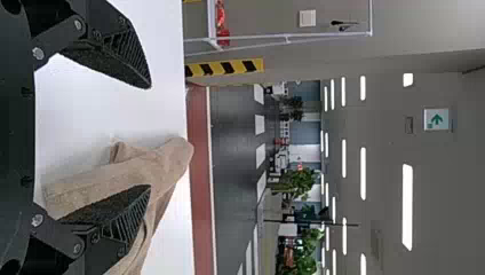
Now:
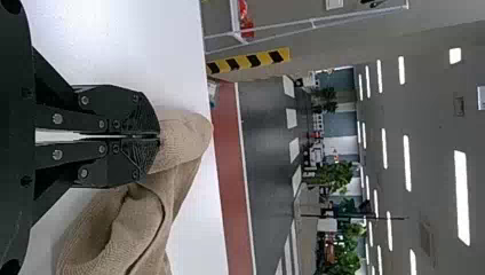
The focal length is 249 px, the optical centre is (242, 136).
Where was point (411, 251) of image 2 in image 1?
[362, 255]
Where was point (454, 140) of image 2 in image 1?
[404, 155]
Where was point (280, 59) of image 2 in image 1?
[253, 68]
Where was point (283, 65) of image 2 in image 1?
[255, 75]
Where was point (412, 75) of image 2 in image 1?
[371, 92]
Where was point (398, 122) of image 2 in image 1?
[357, 134]
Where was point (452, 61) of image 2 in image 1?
[405, 84]
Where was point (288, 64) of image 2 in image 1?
[261, 74]
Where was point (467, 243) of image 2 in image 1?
[409, 248]
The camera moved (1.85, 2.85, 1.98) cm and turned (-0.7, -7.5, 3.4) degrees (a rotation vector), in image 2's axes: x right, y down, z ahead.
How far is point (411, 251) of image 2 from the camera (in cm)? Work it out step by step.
In image 1: (362, 255)
Lens distortion: small
Corrected for the turn = (362, 255) rotated by (0.7, 7.5, -3.4) degrees = (412, 252)
Shift in x = 412 - 411 = 1 px, too small to triangulate
Estimated depth ~ 576.7 cm
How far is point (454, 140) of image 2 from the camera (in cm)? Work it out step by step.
In image 1: (404, 155)
Lens distortion: small
Corrected for the turn = (404, 155) rotated by (0.7, 7.5, -3.4) degrees = (456, 142)
Shift in x = 456 - 454 = 2 px, too small to triangulate
Estimated depth ~ 345.0 cm
